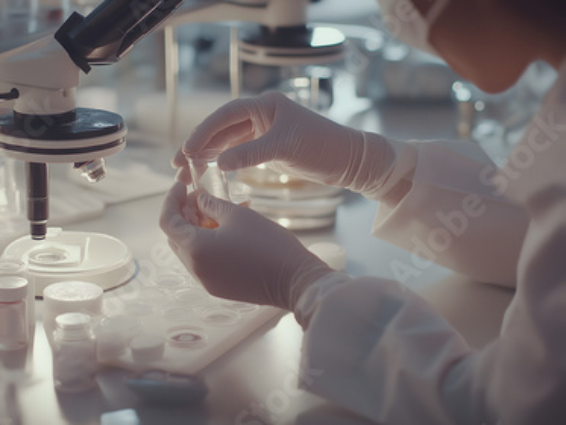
whether the small white container at <73, 354> is farther from the viewer than the spot at <67, 263>
(1) No
(2) Yes
1

camera to the spot at <387, 187> distance pls
(1) 130 centimeters
(2) 32 centimeters
(3) 16 centimeters
(4) 65 centimeters
1

Please tell me the depth of the white latex glove at <290, 144> as seen from the camera.
(1) 124 centimeters
(2) 399 centimeters
(3) 222 centimeters
1

What depth does the camera see the spot at <465, 314> at?
(1) 121 centimeters
(2) 65 centimeters
1

Depth estimate for the spot at <534, 342>, please.
(1) 56 centimeters
(2) 31 centimeters
(3) 18 centimeters
(4) 99 centimeters
4

